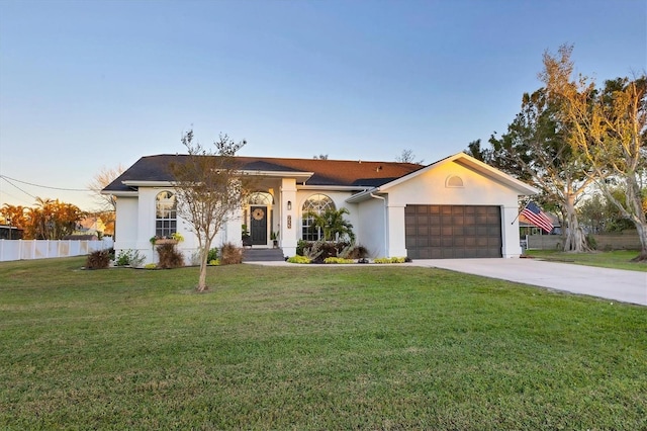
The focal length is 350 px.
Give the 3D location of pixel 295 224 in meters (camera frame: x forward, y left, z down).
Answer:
(15.84, 1.24, 0.38)

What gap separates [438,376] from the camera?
10.7ft

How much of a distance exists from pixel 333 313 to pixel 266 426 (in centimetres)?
326

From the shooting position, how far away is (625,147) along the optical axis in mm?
14977

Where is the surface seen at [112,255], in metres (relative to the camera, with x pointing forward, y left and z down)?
(14.90, 8.87, 1.68)

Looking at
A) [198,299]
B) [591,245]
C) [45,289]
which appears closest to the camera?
[198,299]

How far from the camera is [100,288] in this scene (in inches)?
327

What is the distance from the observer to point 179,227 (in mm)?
14906

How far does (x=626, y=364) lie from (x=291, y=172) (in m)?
12.5

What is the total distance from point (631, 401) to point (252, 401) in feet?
9.96

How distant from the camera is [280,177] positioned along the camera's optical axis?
1507 cm

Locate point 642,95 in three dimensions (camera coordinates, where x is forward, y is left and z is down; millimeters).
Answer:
(17484, -15751, -5916)

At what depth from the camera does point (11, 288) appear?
860 centimetres

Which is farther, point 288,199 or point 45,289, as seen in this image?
point 288,199

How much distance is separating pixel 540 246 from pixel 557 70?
46.4 ft

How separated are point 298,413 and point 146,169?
52.6 feet

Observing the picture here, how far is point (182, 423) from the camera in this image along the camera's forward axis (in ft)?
8.25

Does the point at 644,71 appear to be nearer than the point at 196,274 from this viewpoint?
No

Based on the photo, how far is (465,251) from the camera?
1502 cm

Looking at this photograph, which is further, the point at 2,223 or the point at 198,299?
the point at 2,223

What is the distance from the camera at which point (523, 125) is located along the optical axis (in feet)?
72.2

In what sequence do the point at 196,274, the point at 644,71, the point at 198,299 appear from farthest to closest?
the point at 644,71
the point at 196,274
the point at 198,299

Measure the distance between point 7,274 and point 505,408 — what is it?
15.2m
